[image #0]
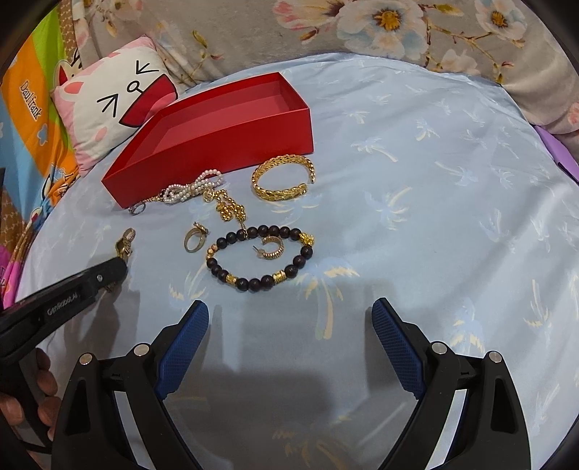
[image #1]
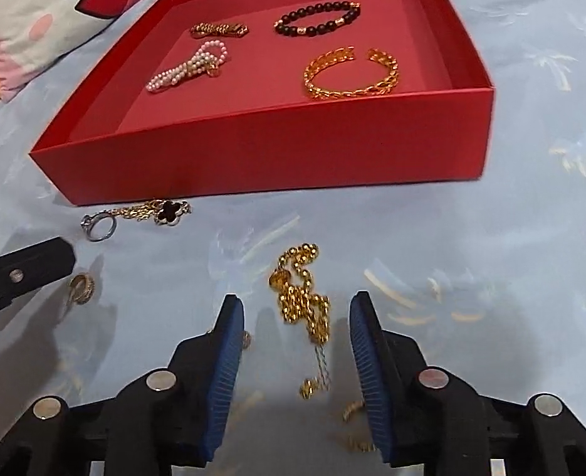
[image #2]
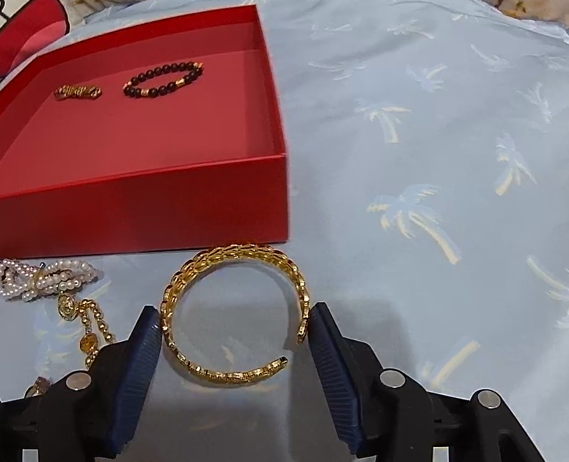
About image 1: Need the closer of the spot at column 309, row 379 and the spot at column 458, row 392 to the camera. The spot at column 458, row 392, I think.
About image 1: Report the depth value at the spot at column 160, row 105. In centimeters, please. It's roughly 26.7 cm from the lens.
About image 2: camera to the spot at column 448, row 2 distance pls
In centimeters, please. It's 33.5 cm away.
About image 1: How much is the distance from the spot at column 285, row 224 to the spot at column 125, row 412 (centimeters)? I'd say 12.1 cm.
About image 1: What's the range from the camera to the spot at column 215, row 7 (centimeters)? Depth: 32.8 cm.
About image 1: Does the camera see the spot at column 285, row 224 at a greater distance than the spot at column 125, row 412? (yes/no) Yes
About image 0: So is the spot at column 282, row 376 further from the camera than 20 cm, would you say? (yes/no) No
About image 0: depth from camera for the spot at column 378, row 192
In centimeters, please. I'd estimate 17.1 cm.
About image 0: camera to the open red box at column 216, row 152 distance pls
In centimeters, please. Approximately 19.3 cm.
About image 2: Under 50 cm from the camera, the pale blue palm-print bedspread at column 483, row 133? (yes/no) Yes
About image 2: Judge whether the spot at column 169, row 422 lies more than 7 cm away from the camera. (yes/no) Yes
